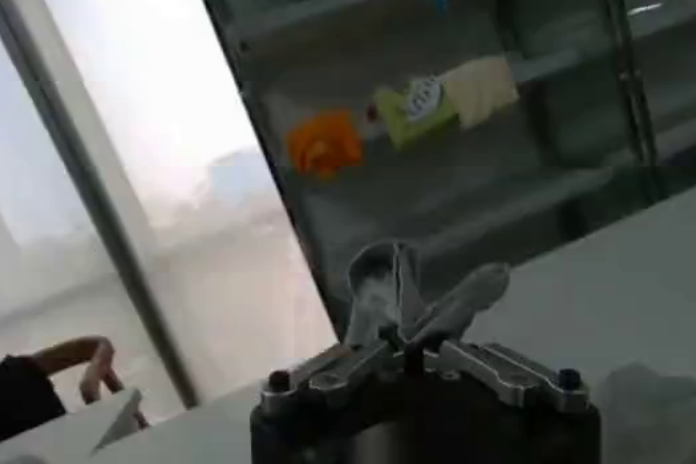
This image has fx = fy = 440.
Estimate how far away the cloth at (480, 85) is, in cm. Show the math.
True size: about 15.2 cm
Edge pixels: (469, 62), (494, 112)
Size in pixels = sqrt((494 - 469)^2 + (112 - 62)^2) = 56 px
Distance = focal length * true size / size in pixels = 440 * 15.2 / 56 = 119.4 cm
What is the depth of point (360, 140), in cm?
115.8
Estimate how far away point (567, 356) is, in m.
0.44
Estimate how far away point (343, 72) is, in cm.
151.3
